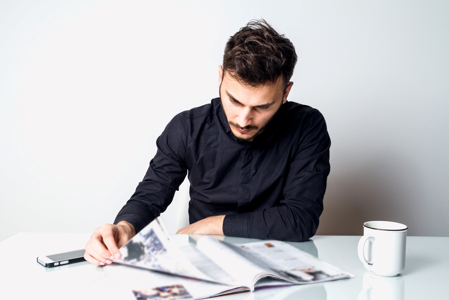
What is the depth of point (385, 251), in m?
0.809
